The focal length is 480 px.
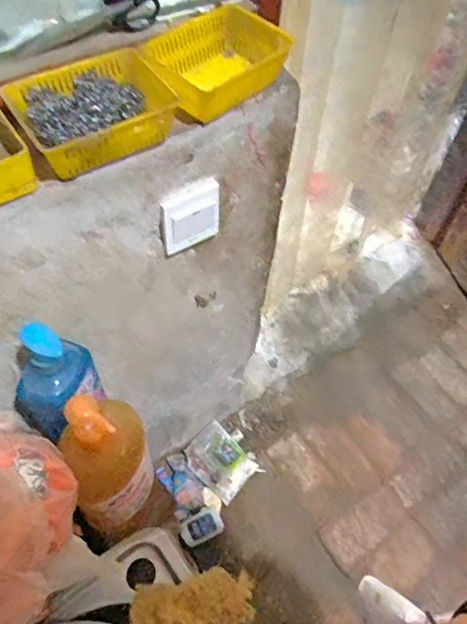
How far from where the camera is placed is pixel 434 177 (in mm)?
1647

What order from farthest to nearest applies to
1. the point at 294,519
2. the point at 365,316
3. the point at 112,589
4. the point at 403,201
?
the point at 403,201 > the point at 365,316 > the point at 294,519 > the point at 112,589

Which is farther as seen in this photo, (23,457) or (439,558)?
(439,558)

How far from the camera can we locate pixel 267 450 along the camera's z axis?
1.311 meters

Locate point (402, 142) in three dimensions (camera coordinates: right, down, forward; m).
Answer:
(0.536, -0.539, 1.540)

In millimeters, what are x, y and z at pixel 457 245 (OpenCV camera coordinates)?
(743, -222, 1621)

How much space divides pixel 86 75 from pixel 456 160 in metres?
1.348

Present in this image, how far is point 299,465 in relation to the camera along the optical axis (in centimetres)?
129.5

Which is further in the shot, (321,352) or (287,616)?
(321,352)

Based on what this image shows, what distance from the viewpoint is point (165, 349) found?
2.870ft

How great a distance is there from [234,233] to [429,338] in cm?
105.1

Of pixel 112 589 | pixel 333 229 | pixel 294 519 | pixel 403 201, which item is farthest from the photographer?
pixel 403 201

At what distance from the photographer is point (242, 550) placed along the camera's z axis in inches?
45.62

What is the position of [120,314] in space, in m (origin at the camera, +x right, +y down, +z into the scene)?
(-0.169, 0.004, 0.724)

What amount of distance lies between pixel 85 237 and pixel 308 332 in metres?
1.076

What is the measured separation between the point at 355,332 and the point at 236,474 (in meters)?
0.619

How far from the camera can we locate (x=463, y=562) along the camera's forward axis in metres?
1.150

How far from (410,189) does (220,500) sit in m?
1.234

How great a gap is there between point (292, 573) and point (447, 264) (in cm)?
112.1

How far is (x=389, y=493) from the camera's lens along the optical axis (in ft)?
4.121

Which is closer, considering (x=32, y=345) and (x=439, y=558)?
(x=32, y=345)

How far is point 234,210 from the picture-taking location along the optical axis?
0.706 metres

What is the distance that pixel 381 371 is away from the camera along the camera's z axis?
1.475m
